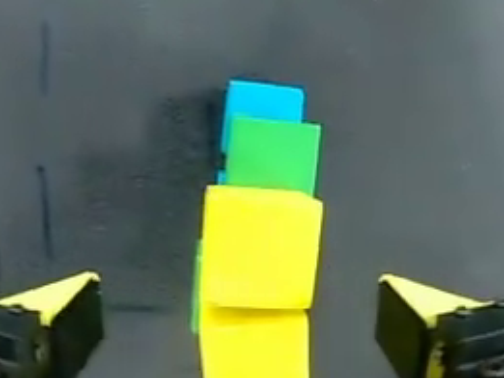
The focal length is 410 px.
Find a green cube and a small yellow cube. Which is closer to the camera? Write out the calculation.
Green cube: pixel (271, 153), depth ≈ 13.3 cm
Small yellow cube: pixel (253, 350), depth ≈ 10.2 cm
Depths: 10.2 < 13.3
Closer: small yellow cube
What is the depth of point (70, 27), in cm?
18.6
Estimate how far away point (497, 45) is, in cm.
20.3
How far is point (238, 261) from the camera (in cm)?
10.3
